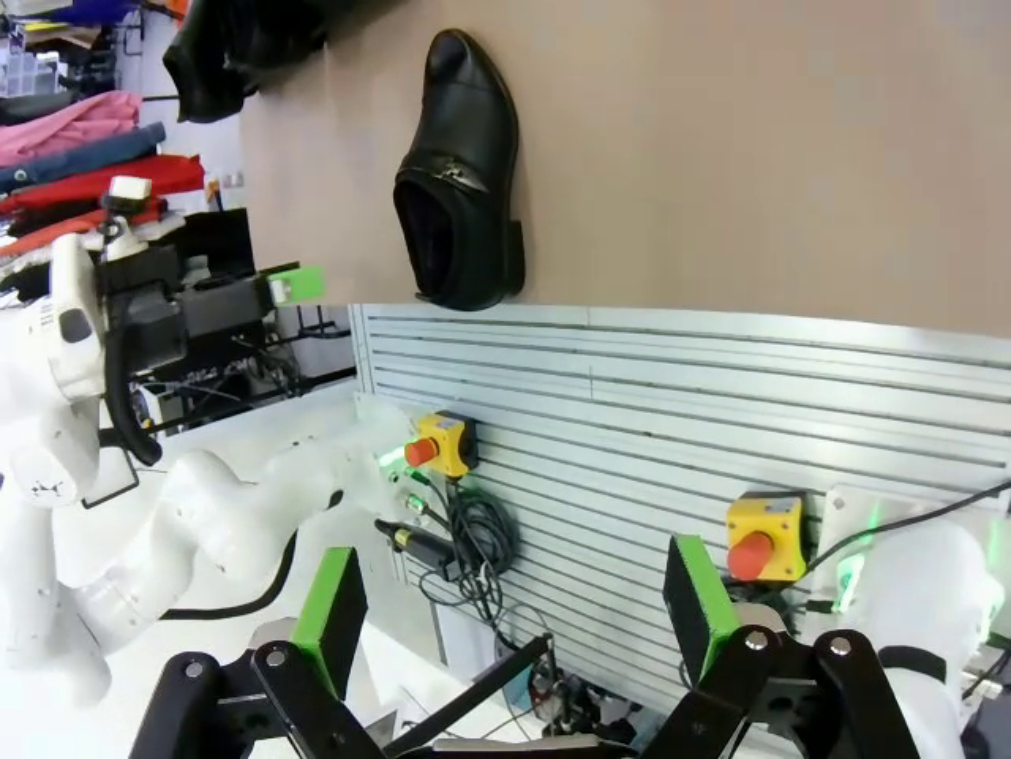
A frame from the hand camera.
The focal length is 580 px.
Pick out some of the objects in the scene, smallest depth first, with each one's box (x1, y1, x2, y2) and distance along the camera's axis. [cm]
- black leather shoe: [393, 30, 524, 310], 45.9 cm
- red folded garment: [0, 198, 161, 258], 144.5 cm
- blue folded jeans: [0, 122, 166, 193], 147.4 cm
- pink folded garment: [0, 90, 141, 168], 159.2 cm
- red folded garment: [0, 155, 204, 215], 161.8 cm

